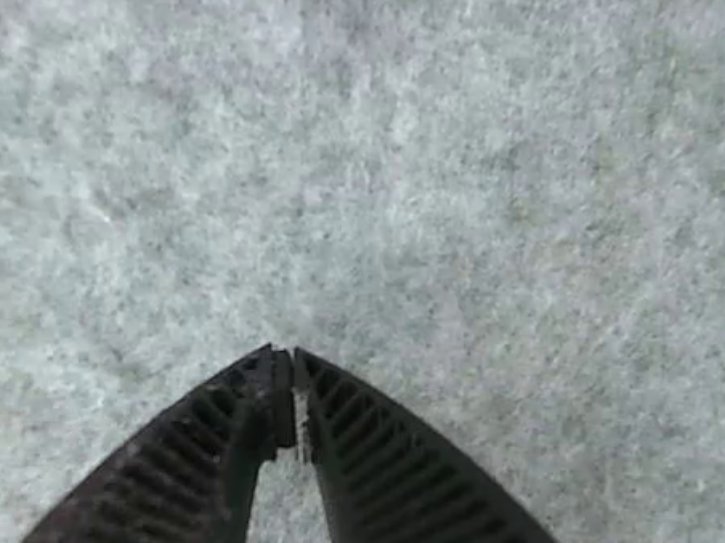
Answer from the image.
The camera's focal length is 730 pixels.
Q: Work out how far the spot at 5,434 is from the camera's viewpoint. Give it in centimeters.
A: 12.1 cm
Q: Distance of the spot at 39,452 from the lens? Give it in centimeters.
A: 12.3 cm
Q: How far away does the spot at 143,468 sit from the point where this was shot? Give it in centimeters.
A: 9.6 cm
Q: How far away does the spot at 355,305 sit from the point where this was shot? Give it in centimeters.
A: 12.8 cm
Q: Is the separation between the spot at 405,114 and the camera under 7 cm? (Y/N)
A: N
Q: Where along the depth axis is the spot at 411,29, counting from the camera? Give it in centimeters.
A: 12.0 cm
